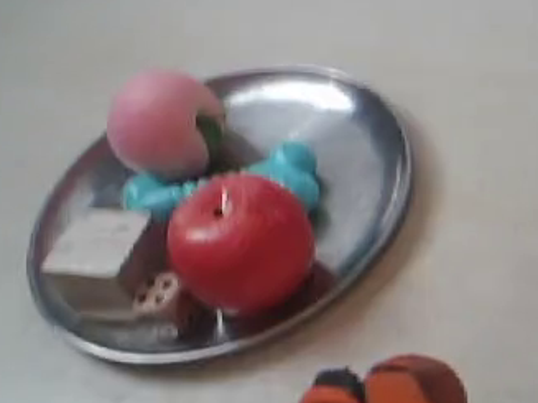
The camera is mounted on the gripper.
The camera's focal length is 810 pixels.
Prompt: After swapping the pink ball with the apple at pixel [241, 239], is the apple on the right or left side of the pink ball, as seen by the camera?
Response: left

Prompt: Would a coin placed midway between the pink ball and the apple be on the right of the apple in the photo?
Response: no

